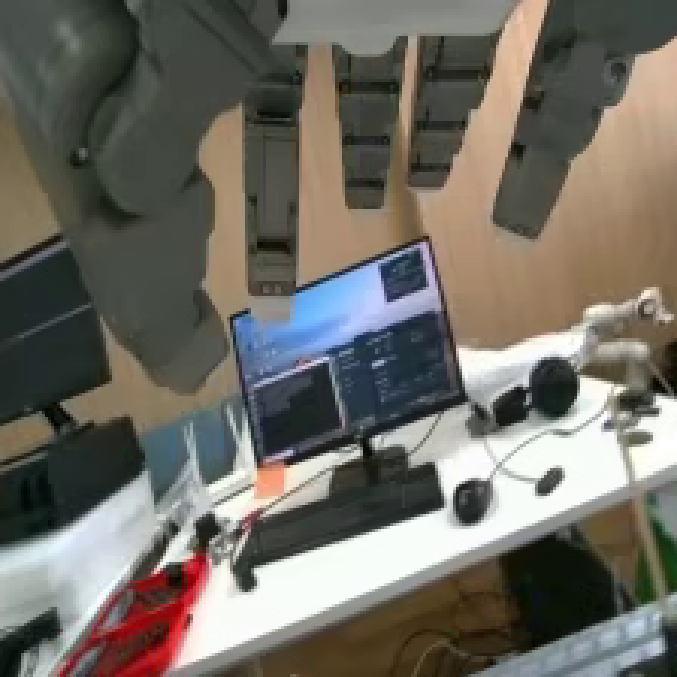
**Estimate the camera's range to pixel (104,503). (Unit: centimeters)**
105.4 cm

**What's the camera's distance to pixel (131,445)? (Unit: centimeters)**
118.1 cm

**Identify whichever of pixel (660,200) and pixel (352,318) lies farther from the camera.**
pixel (660,200)

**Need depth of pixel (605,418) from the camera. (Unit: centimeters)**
86.6 cm

